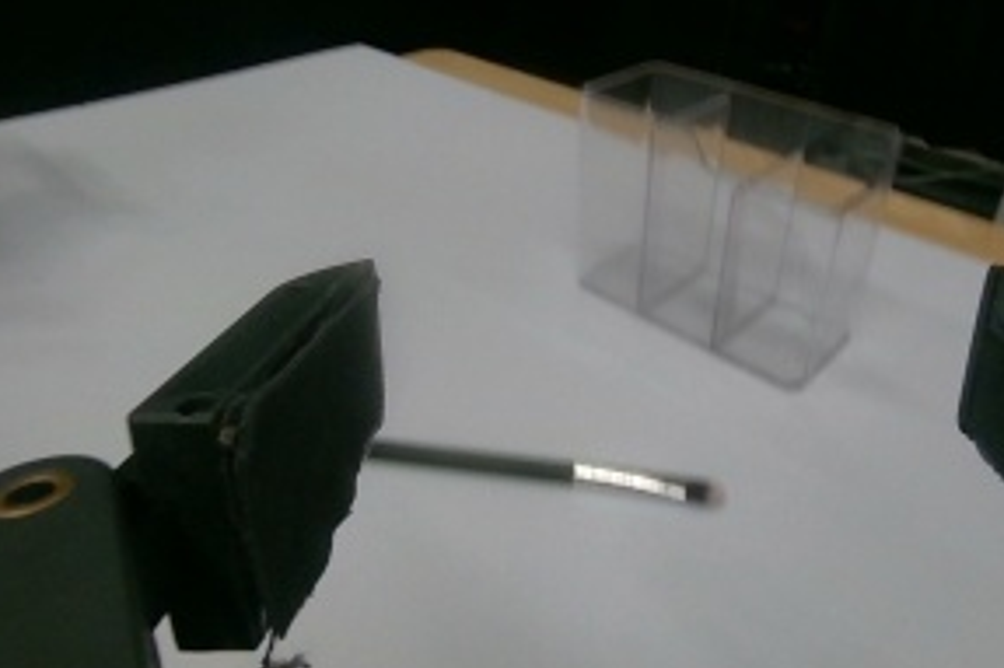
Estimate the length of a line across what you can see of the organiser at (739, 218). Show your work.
Actual span ≈ 11.7 cm
Opposite edges: (682, 337), (752, 87)
Span in pixels = √((752 - 682)² + (337 - 87)²) = 260 px
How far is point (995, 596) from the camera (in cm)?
24.0
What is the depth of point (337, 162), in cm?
50.5
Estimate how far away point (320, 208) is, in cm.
44.7
